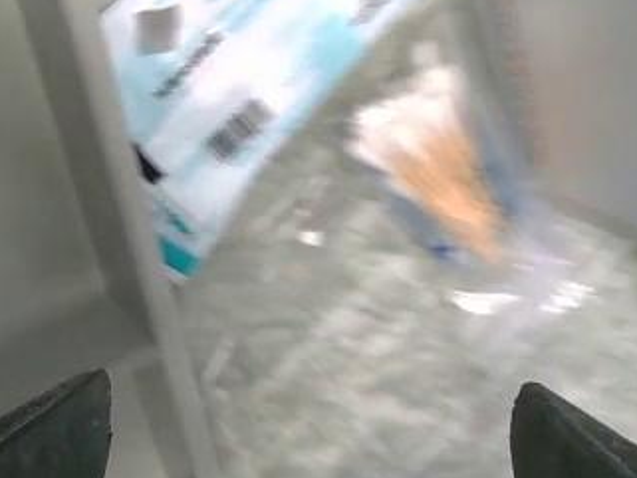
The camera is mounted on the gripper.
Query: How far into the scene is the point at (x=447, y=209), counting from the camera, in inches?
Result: 11.5 inches.
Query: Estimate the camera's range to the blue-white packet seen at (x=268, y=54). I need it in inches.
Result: 8.6 inches.
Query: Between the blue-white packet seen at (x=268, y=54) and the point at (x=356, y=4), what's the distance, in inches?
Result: 1.2 inches.
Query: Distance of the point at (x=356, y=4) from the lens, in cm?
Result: 23.0 centimeters.
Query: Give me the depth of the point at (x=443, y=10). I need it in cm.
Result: 26.0 centimeters.
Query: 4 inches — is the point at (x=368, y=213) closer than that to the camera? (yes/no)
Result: No.
